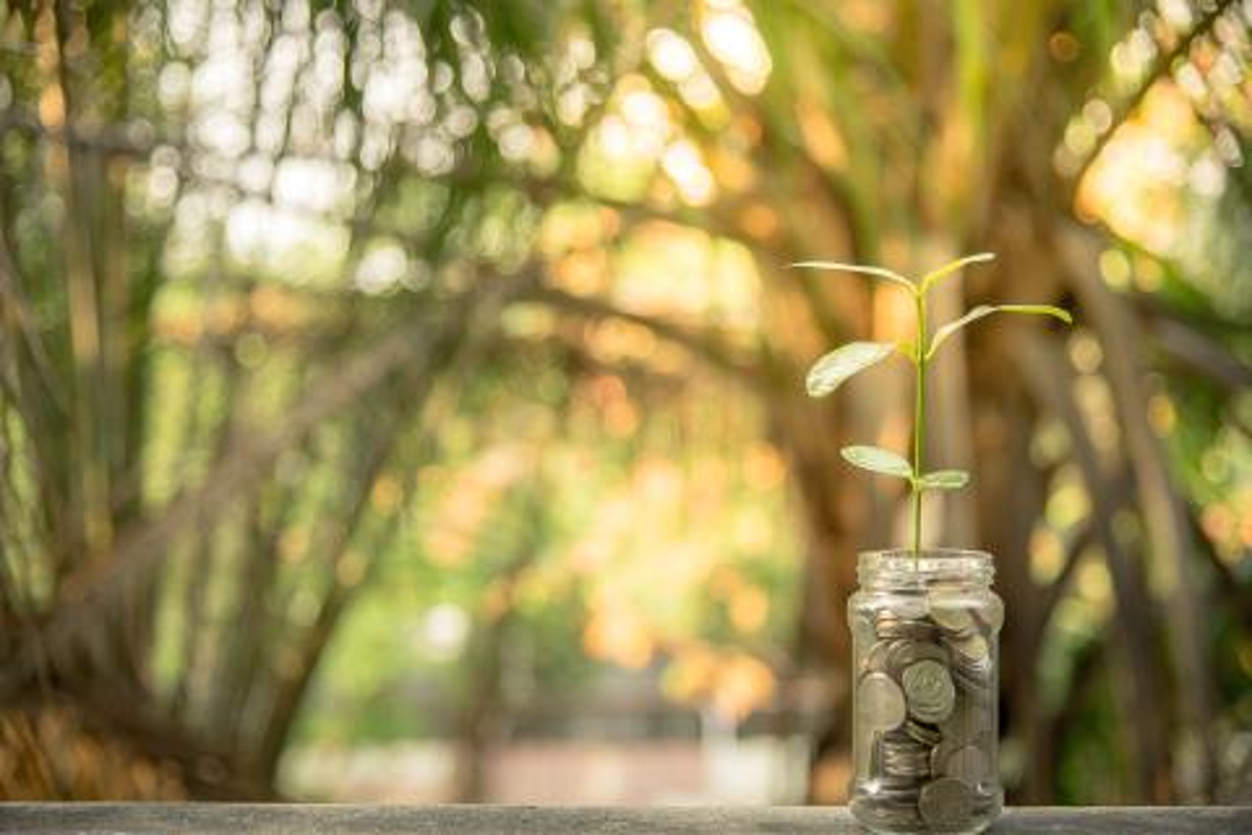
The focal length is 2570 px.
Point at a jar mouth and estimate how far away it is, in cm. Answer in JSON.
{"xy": [924, 567], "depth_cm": 107.2}
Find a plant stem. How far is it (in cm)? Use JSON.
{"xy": [919, 424], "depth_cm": 107.3}
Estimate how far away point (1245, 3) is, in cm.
130.2
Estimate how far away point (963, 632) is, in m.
1.069
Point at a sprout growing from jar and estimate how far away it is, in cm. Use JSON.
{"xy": [919, 361], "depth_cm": 111.1}
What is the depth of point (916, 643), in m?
1.060
